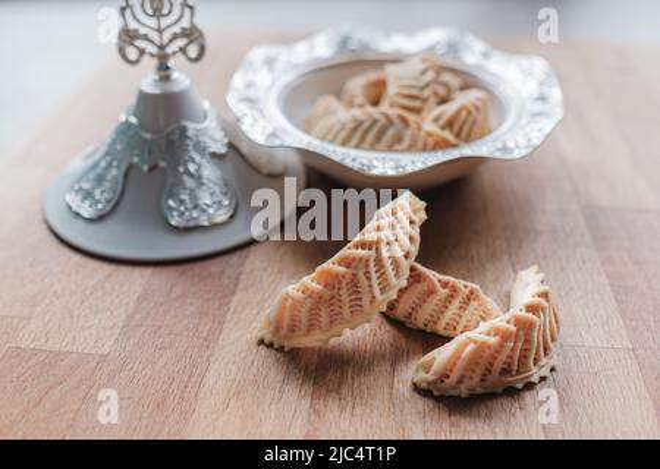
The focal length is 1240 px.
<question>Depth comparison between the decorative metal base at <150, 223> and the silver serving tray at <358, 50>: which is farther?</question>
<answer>The silver serving tray is further away.</answer>
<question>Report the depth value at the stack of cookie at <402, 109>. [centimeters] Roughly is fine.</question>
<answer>Approximately 64 cm.</answer>
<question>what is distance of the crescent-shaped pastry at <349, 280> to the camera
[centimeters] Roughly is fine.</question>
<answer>Maybe 52 cm.</answer>
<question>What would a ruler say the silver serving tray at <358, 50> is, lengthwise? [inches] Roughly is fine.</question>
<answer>It's 7 in long.</answer>
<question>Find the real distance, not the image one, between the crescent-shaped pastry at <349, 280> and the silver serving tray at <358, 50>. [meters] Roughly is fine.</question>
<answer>About 0.23 m apart.</answer>
